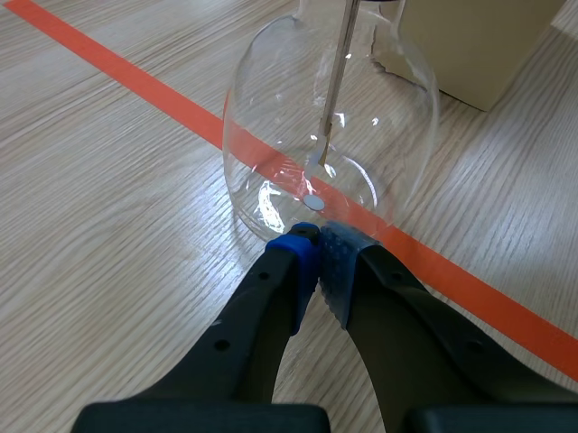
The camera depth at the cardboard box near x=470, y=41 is 9.0 inches.
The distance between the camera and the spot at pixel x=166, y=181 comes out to 7.9 inches.
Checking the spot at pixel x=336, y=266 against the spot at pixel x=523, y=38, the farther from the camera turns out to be the spot at pixel x=523, y=38.
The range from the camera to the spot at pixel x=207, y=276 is 6.8 inches.
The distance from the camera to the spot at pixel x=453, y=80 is 9.9 inches.
